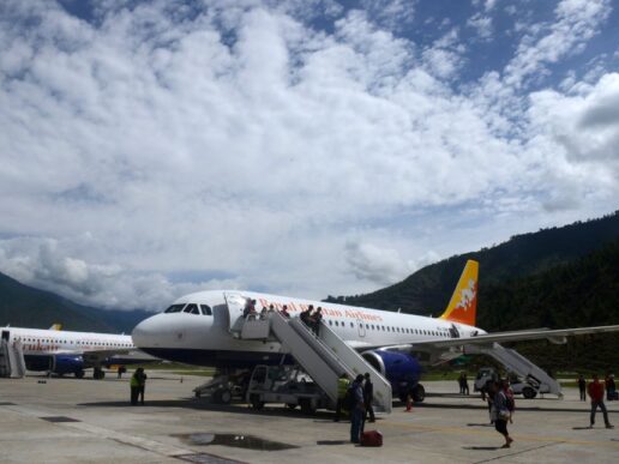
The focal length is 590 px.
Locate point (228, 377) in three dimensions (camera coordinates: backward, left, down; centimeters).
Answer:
(-2304, 317, 570)

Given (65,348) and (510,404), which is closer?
(510,404)

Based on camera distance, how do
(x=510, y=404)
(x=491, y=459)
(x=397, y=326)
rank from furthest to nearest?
(x=397, y=326) → (x=510, y=404) → (x=491, y=459)

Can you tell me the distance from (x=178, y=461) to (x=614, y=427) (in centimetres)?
1311

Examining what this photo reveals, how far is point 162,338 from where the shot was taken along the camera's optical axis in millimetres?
20215

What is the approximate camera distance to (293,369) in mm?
20372

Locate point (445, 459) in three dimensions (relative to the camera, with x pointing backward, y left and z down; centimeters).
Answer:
(-1035, -242, 405)

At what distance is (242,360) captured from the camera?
70.8ft

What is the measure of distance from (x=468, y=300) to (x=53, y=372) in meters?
32.7

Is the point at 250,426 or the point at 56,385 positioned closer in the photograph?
the point at 250,426

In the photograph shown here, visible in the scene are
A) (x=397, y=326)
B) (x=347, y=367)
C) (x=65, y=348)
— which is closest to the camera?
(x=347, y=367)

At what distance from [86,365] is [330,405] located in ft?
113

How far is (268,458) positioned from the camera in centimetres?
1008

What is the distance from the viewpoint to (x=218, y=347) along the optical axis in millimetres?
20943

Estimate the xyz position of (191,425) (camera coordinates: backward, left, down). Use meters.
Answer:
(-14.72, 2.95, 4.84)

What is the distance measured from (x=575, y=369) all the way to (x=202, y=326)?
237ft

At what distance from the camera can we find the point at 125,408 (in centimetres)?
1920

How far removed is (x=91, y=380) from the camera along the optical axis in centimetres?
4387

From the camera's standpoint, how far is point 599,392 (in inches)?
644

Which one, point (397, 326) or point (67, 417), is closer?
point (67, 417)

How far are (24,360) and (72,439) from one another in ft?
129

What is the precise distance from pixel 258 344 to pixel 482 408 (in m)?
9.69

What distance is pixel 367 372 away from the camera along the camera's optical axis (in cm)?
1890
